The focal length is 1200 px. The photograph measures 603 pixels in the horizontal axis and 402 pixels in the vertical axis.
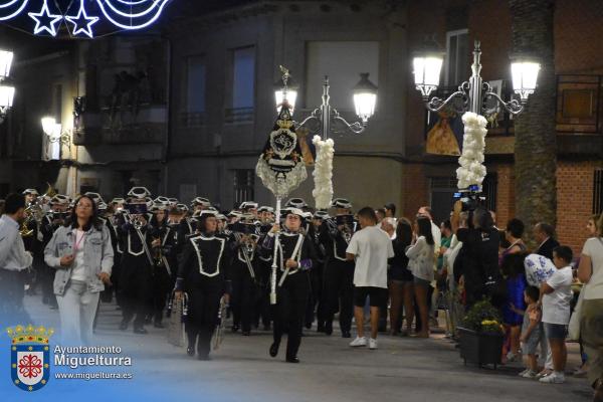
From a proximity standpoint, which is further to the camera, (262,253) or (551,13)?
(551,13)

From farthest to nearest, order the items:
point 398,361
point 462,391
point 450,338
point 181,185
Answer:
point 181,185 > point 450,338 > point 398,361 > point 462,391

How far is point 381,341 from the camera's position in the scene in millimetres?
18703

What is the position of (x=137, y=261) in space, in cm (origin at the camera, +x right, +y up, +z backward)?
(-263, -97, -1916)

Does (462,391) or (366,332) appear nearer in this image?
(462,391)

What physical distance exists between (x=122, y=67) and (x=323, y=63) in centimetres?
1269

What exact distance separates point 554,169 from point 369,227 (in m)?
4.71

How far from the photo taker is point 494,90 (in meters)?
29.0

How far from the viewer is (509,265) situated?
52.5ft

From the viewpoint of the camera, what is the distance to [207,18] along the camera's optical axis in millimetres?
36625

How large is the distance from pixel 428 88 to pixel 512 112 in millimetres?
1391

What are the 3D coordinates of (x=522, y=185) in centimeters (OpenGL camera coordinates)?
(383, 27, -2080)

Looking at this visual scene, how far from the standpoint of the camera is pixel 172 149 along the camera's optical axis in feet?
130

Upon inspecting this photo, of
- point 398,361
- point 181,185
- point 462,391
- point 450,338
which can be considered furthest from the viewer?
point 181,185

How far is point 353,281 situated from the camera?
19094 mm

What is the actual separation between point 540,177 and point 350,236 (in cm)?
348

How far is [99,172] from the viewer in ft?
147

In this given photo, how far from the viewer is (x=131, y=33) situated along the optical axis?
42.2m

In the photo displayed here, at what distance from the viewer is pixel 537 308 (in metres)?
14.9

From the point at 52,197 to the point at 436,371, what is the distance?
38.9 ft

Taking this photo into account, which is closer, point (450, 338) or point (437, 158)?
point (450, 338)

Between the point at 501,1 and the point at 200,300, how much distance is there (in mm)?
16975

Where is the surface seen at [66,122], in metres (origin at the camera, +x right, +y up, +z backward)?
(-9.33, 3.14, -47.59)
